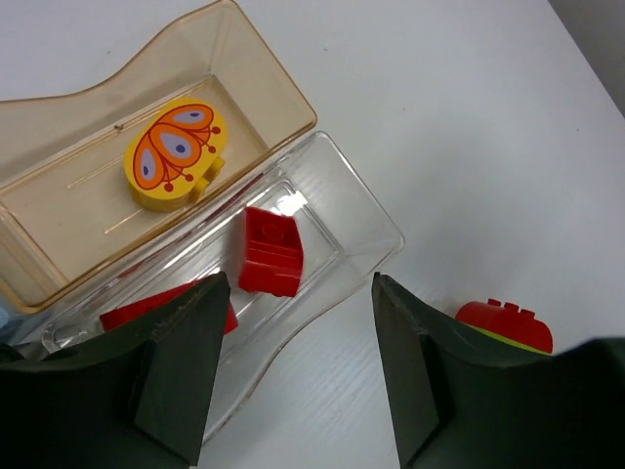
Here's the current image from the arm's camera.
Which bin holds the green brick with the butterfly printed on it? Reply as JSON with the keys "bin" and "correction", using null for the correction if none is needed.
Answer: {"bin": "the peach-tinted translucent bin", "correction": "The butterfly brick is yellow, not green."}
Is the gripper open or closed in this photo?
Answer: Open
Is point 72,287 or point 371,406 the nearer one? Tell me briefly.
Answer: That would be point 72,287.
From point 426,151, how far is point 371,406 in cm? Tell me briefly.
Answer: Roughly 20.0 cm.
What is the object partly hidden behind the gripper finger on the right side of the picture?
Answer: A red toy block with studs
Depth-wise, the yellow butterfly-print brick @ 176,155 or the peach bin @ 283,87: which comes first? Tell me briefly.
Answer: The yellow butterfly-print brick is closer.
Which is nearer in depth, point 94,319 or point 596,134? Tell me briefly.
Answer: That's point 94,319.
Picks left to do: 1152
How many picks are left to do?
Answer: 1152 picks
